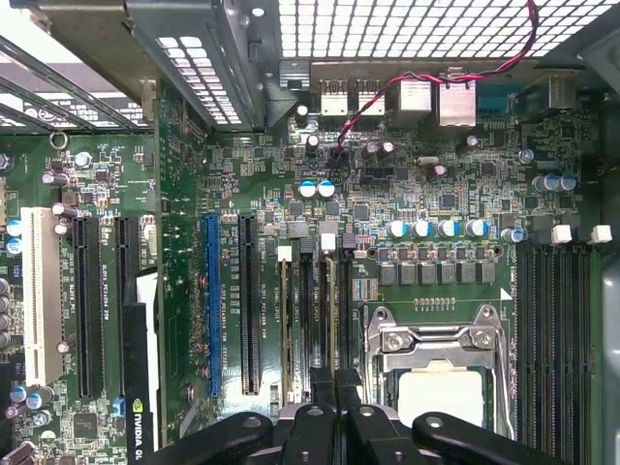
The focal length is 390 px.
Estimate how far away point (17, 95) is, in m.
0.144
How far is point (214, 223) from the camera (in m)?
0.191
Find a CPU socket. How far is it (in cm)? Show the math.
Location: (436, 388)
Opposite edges: (364, 374), (508, 371)
Size in pixels = √((508 − 364)² + (374 − 371)²) = 144 px
True size ≈ 7.7 cm
Distance = focal length × true size / size in pixels = 390 × 7.7 / 144 = 20.9 cm
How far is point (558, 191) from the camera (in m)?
0.198
